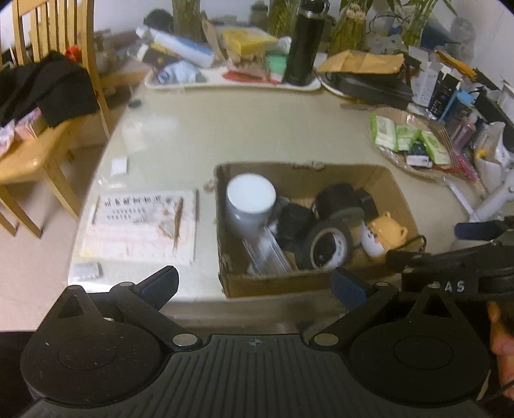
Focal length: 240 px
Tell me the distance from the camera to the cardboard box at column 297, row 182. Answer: 29.7 centimetres.
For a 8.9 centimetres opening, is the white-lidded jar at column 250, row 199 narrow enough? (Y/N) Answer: Y.
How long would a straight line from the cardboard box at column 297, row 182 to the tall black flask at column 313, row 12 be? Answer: 38.1 centimetres.
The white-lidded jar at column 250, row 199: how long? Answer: 7.1 centimetres.
